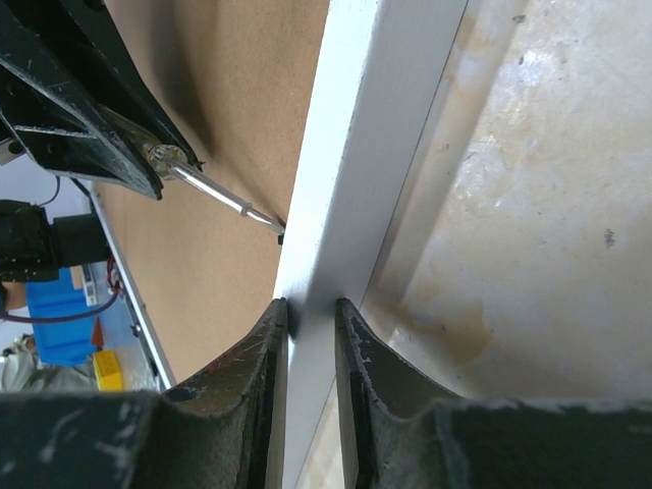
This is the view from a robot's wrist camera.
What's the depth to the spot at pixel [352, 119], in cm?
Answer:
10.9
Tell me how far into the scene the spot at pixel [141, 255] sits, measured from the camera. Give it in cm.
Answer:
42.3
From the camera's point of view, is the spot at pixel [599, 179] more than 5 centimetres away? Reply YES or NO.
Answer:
YES
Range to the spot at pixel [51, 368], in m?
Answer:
2.669
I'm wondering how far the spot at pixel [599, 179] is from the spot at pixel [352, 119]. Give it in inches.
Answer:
2.2
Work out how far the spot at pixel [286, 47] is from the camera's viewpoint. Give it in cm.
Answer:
16.0
